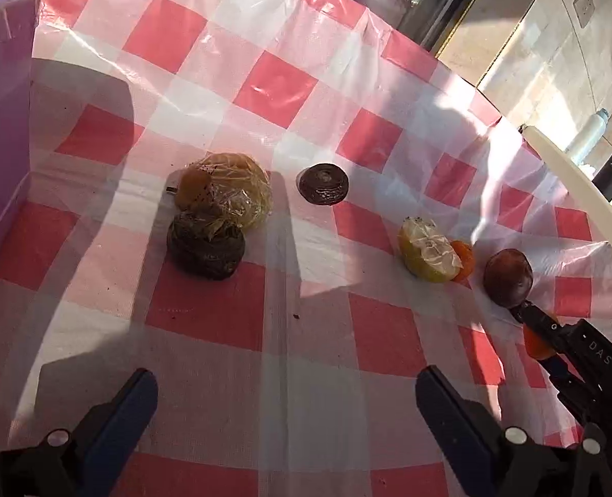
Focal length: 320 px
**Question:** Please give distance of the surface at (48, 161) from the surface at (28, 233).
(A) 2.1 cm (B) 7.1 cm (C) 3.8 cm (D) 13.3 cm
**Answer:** B

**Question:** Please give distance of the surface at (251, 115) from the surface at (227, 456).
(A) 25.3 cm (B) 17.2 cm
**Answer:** A

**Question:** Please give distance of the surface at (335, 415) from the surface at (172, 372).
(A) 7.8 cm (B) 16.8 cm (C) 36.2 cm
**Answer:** A

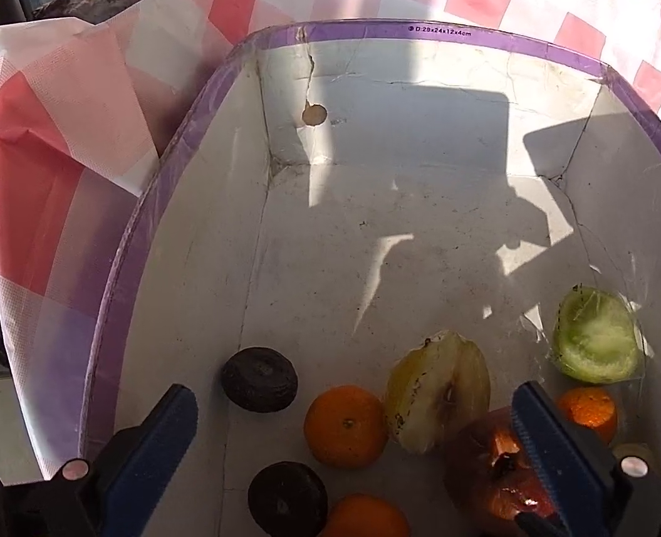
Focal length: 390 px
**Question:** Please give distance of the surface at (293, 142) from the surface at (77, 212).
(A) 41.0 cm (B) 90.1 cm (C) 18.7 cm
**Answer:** C

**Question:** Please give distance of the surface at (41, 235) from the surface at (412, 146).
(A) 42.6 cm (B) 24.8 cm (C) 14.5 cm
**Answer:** B

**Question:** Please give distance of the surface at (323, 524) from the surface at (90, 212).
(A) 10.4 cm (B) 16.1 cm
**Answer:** B

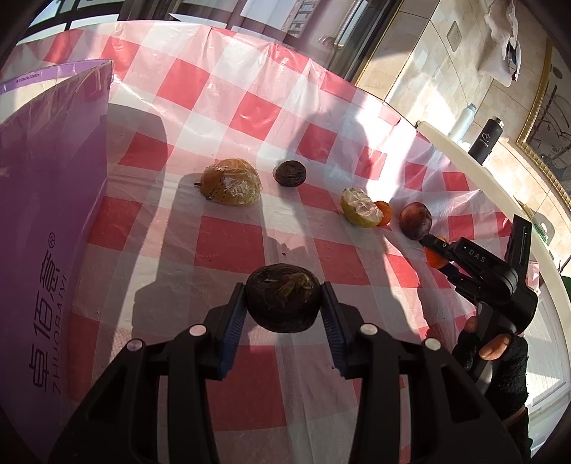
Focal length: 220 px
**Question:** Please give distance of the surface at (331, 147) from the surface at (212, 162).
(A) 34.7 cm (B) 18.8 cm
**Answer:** B

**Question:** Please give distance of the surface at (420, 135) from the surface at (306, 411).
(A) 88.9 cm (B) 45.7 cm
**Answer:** B

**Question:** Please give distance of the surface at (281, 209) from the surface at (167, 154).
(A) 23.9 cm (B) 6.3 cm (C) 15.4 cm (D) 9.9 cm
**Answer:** C

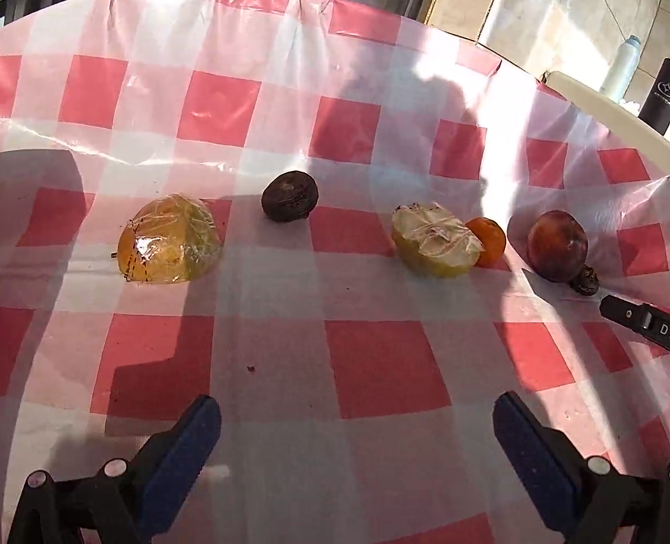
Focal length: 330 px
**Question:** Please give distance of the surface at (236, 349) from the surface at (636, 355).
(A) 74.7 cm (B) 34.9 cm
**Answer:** B

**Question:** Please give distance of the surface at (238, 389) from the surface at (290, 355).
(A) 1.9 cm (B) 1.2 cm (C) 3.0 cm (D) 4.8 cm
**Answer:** C

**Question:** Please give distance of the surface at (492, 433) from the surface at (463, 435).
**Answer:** 1.8 cm

